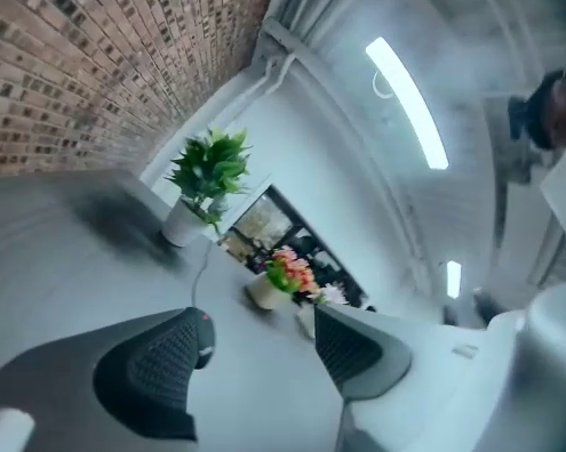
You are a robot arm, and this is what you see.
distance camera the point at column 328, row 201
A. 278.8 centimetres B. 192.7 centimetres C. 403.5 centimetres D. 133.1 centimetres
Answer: A.
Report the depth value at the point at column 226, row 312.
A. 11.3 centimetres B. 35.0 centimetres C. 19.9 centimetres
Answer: B.
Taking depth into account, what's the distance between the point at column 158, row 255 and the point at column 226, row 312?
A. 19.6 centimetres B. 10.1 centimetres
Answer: A.
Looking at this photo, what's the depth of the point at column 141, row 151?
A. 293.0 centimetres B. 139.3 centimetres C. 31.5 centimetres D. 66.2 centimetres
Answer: B.
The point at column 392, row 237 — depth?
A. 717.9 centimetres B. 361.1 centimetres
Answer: B.
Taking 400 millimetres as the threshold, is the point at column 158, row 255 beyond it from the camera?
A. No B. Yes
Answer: A.
